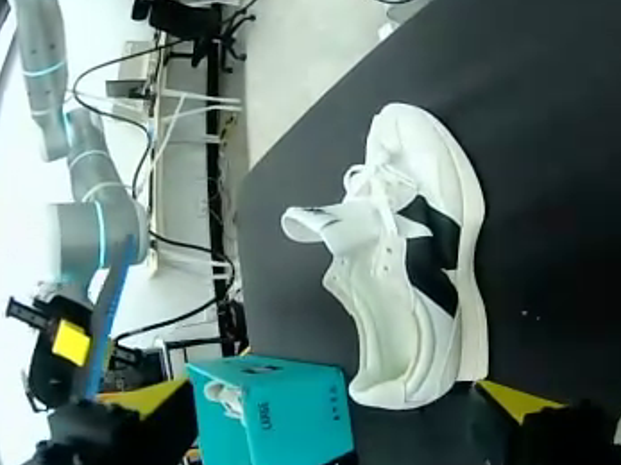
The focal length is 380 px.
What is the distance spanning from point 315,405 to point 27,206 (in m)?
3.328

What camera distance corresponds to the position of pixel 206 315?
3.215m

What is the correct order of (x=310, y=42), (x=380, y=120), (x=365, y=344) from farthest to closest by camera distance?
(x=310, y=42) → (x=380, y=120) → (x=365, y=344)

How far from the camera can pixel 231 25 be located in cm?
335.0

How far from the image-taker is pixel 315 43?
2074 mm

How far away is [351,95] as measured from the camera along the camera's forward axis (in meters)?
0.499

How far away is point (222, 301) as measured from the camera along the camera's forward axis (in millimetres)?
3301

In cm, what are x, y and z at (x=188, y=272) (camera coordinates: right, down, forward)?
(-109.1, 35.0, 324.4)

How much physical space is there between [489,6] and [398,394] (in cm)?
37.4

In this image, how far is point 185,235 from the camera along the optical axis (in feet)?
11.005

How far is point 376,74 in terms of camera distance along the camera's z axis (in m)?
0.453

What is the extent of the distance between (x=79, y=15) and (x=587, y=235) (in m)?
4.787

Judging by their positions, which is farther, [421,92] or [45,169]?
[45,169]

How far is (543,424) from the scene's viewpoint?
0.204ft

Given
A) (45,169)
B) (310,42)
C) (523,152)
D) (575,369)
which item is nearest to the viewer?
(575,369)

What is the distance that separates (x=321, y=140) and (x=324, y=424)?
0.418m

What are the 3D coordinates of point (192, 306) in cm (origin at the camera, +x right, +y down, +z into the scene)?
(-104.9, 64.5, 318.0)

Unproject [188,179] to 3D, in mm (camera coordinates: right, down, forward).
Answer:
(-1170, -515, 3481)

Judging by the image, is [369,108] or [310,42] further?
[310,42]

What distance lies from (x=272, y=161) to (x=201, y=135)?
3189 mm

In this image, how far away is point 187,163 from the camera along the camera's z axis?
3499 mm

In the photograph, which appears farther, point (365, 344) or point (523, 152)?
point (365, 344)

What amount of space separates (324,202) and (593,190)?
1.258ft
